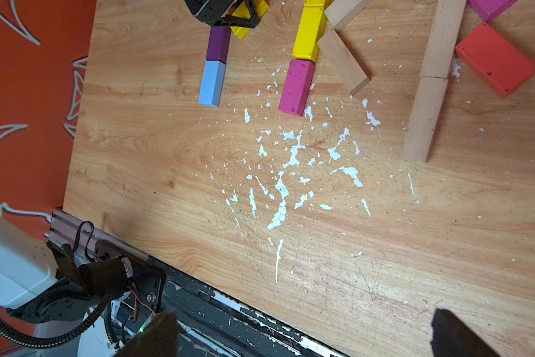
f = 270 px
<question>depth from camera for the small yellow block at 312,19</question>
<answer>329 millimetres</answer>
<question>To aim at the red block at 487,52, must I shift up or down in what my camera sees?</question>
<answer>Up</answer>
<question>In which lateral direction, left or right, does the red block at 487,52 sit relative to the gripper?</question>
<answer>Right</answer>
<question>How far apart sideways are the gripper tips and the light blue block at 212,81, and in what direction?</question>
<answer>141 millimetres to the left</answer>
<question>how much further forward from fingertips to the red block at 487,52</question>
<answer>198 millimetres</answer>
<question>Need to align with the small yellow block at 312,19: what's my horizontal and vertical correction?</question>
<answer>4 millimetres to the right, then 94 millimetres up</answer>
<question>Report the distance the light blue block at 212,81 lies ahead of the fingertips along the gripper's heading.</question>
<answer>348 millimetres</answer>
